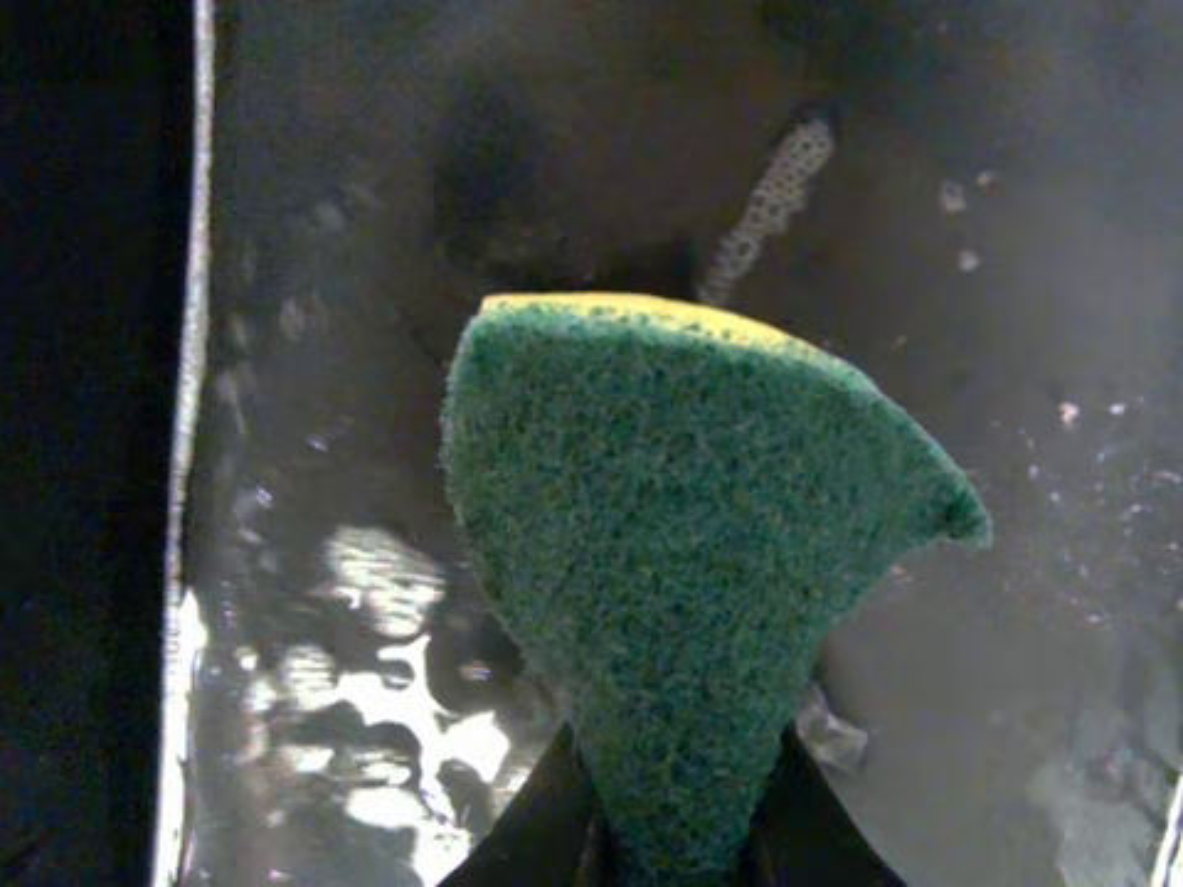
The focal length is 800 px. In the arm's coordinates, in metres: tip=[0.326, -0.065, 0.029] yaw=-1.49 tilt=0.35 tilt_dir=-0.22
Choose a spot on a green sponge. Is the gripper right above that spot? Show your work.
Green sponge: pixel (671, 567)
Spot straight below the gripper: (669, 727)
Error right in the image ≈ -0.003 m
Error up in the image ≈ 0.026 m
Image right, in the arm's axes = (cos(yaw), sin(yaw)) = (cos(-1.49), sin(-1.49)) = (0.081, -0.997)
Image up, in the arm's axes = (-sin(yaw), cos(yaw)) = (0.997, 0.081)
Move = error right × image right + error up × image up = -0.003 × (0.081, -0.997) + 0.026 × (0.997, 0.081) = (0.026, 0.005) m
Target = tip + move = (0.326, -0.065) + (0.026, 0.005) = (0.352, -0.060) m
Distance to move = √(0.026² + 0.005²) = 0.026 m
Lined up (within 0.02 m)? 0.026 ≥ 0.02, so no
